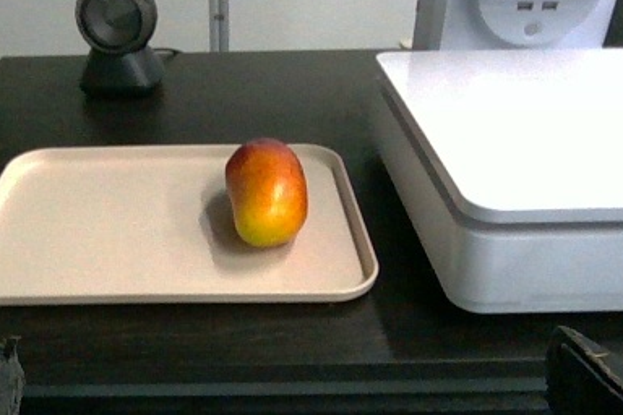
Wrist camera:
Projected onto the approach axis, the distance from the fingertips to the beige tray comes to 36.8 cm.
To line up with the beige tray, the gripper must shift left.
